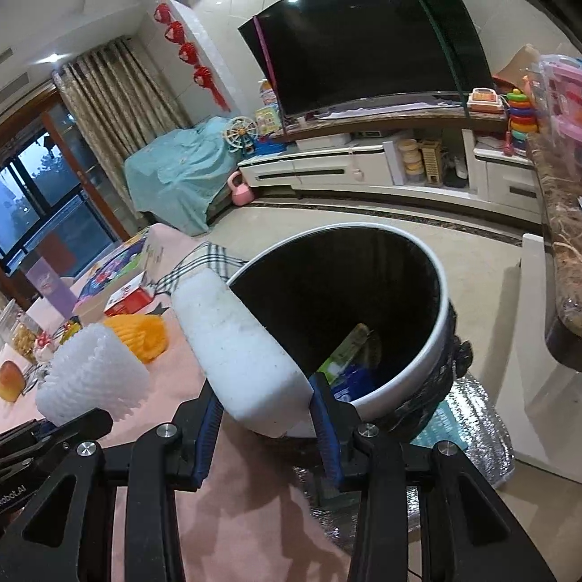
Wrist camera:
Q: Because of the purple tumbler, which side of the frame is the safe lane, left or right?
A: right
Q: Which way should a wrist camera swing, right or left, to re-center its view from the white foam block seen at (259, 384) to the purple tumbler?
A: left
Q: If a depth cutoff kept only the closer of the white foam block seen at (259, 384) and the purple tumbler, would the white foam block seen at (259, 384) be kept?
A: yes
Q: If fog creeps into the image from the bottom edge, which of the purple tumbler or the white foam block seen at (259, 384) is swallowed first?
A: the white foam block
